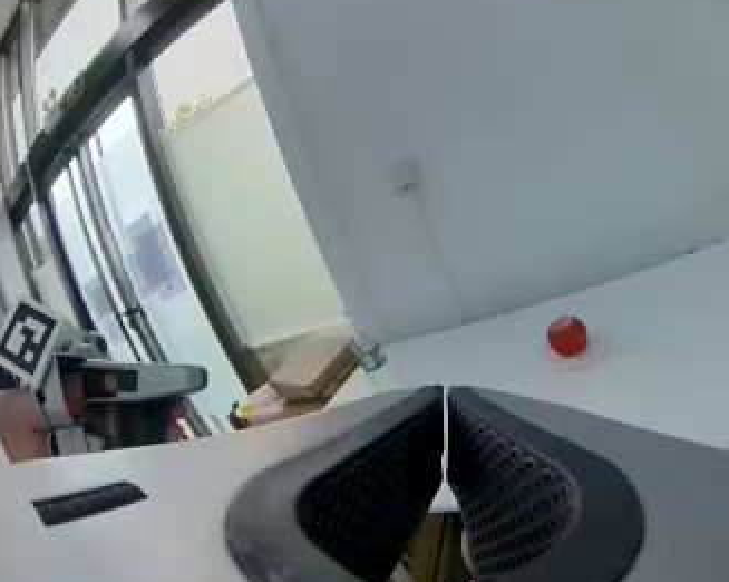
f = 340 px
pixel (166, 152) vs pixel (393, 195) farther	Pixel (166, 152)
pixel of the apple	(565, 340)
